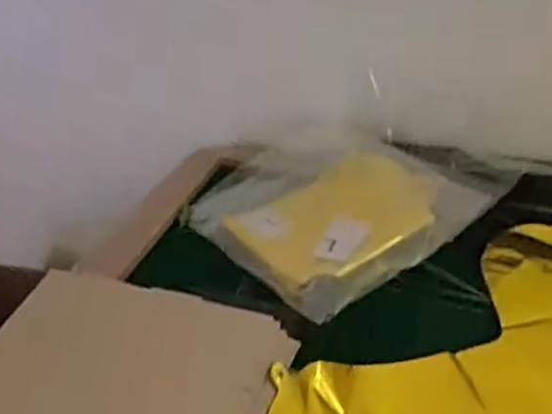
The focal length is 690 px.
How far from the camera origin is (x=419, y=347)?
626mm

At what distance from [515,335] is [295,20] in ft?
1.489

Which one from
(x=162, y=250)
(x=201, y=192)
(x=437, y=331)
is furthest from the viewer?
(x=201, y=192)

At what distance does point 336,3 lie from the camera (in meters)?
0.864

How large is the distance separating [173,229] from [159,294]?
10.8 centimetres

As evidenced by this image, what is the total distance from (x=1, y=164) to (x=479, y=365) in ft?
1.601

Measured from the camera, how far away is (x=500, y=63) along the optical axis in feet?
2.690

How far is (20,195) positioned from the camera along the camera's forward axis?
26.79 inches

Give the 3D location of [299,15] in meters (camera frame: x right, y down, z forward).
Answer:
(0.028, -0.234, 0.848)

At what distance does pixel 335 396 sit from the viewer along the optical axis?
0.505m

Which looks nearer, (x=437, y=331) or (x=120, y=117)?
(x=437, y=331)

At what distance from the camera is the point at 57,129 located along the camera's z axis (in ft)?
2.318

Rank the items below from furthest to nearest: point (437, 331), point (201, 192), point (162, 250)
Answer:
point (201, 192) > point (162, 250) > point (437, 331)

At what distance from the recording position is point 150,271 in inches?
27.15

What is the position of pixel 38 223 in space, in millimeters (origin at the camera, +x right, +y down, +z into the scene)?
(-238, 17, 687)

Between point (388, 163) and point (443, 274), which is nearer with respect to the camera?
point (443, 274)

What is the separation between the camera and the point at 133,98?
30.29 inches

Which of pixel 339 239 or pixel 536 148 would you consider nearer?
pixel 339 239

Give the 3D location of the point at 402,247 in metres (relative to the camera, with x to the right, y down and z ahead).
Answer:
(0.126, 0.040, 0.690)

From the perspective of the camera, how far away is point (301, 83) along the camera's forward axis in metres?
0.864

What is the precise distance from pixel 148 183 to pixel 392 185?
0.899 ft

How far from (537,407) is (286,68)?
1.606 feet

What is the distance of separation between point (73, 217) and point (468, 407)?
0.428 metres
